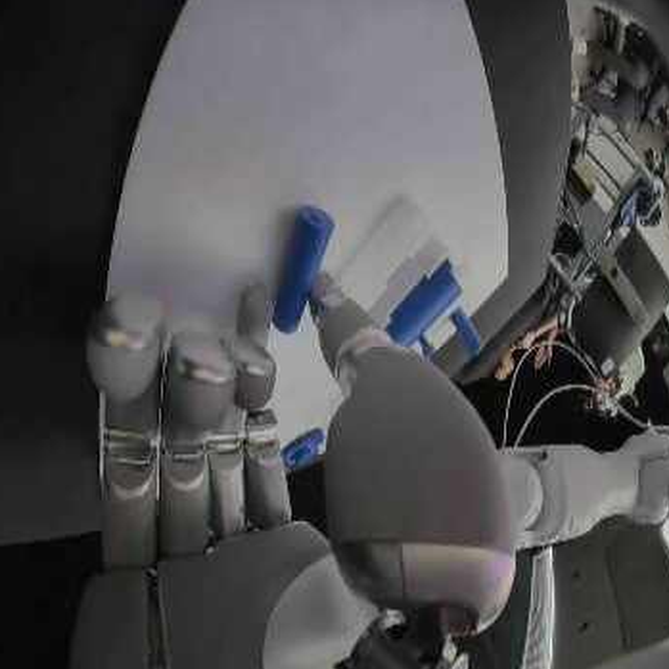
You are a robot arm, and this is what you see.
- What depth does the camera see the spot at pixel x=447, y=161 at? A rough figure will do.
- About 13 cm
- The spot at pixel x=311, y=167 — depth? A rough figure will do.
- About 10 cm
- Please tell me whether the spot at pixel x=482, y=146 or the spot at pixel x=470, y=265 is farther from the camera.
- The spot at pixel x=470, y=265
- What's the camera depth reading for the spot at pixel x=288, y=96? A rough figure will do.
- About 8 cm
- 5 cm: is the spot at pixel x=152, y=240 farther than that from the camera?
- Yes
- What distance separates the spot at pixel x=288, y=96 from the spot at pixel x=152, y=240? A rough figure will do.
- About 7 cm
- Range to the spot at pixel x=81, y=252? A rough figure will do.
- About 7 cm
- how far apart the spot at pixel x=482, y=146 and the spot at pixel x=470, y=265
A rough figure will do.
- About 11 cm
